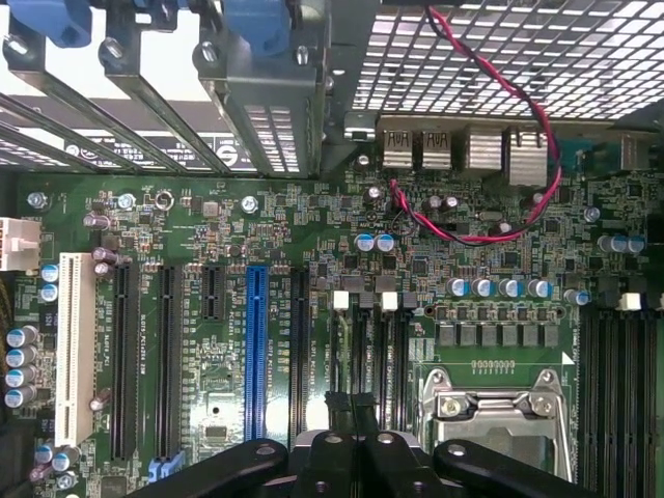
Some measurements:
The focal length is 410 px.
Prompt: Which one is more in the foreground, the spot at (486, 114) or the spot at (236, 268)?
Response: Looks like the spot at (486, 114).

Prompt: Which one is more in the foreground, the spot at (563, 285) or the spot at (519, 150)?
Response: Looks like the spot at (519, 150).

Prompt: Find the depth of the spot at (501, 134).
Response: I'd say 0.176 metres.

